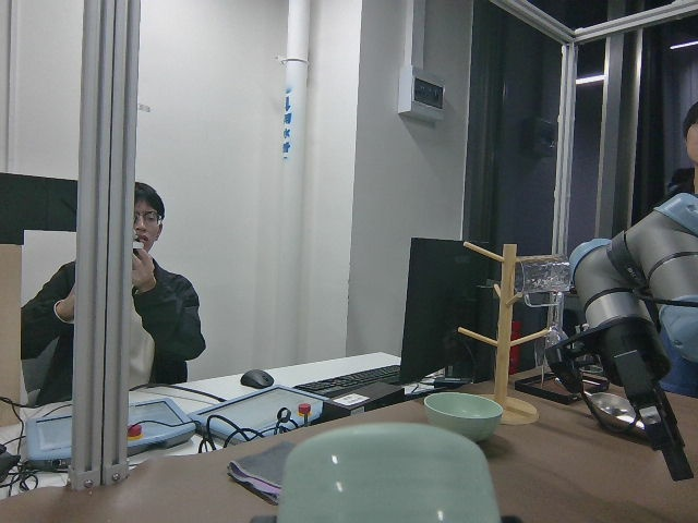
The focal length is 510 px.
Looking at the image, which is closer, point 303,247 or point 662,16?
point 662,16

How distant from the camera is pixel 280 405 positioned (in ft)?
3.998

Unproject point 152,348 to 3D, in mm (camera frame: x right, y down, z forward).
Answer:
(-554, 235, 1425)

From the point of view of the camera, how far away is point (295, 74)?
2.749 m

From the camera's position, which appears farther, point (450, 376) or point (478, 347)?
point (450, 376)

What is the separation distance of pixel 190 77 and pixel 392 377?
199.3 centimetres

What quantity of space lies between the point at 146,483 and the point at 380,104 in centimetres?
238.0

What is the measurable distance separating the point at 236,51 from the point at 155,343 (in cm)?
198.6

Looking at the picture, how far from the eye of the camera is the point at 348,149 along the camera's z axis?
2.636 m

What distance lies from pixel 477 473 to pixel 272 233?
2.889 m

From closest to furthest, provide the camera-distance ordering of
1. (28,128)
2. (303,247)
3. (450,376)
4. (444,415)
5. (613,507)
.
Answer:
1. (613,507)
2. (444,415)
3. (450,376)
4. (28,128)
5. (303,247)

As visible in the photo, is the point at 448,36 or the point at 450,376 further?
the point at 448,36

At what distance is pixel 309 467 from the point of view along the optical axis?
4.93 inches

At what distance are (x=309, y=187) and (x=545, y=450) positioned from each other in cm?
223.0

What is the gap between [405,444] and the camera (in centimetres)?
12.1

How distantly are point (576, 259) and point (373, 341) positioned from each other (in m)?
2.101

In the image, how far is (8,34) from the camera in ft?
7.080

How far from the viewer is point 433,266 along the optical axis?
46.02 inches

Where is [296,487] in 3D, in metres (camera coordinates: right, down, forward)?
(-0.013, 0.055, 0.124)

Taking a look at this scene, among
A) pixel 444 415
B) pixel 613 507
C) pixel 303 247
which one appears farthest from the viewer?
pixel 303 247

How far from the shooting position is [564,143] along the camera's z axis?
140.4 cm

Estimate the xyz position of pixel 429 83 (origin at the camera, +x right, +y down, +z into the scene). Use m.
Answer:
(0.446, -1.015, 2.842)

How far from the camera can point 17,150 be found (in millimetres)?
2212
